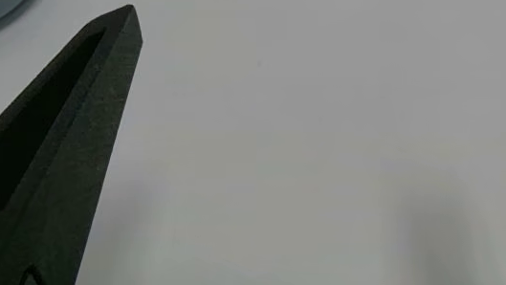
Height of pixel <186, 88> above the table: 0.000 m
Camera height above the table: 0.186 m
